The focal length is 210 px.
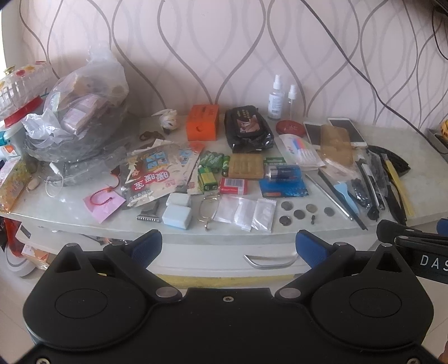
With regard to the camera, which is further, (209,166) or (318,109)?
(318,109)

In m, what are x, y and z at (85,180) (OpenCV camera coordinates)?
(-0.295, -0.002, 0.363)

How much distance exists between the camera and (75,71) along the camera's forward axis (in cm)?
32.0

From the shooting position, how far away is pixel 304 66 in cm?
46.7

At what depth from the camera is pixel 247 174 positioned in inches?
14.06

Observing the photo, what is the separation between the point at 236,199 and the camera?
0.324m

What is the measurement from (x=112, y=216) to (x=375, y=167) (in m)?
0.515

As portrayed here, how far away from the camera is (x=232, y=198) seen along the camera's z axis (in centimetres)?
32.6

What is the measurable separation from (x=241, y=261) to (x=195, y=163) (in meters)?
0.198

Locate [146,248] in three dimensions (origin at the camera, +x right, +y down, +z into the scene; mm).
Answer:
(-45, 37, 105)

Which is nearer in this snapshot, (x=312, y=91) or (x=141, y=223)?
(x=141, y=223)

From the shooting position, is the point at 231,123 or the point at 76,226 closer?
the point at 76,226

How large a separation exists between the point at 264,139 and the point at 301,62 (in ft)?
0.847

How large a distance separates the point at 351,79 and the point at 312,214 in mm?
442

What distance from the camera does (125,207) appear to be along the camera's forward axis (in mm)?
314

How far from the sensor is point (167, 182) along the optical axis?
0.342 metres

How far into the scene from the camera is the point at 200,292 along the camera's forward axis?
2.35 inches
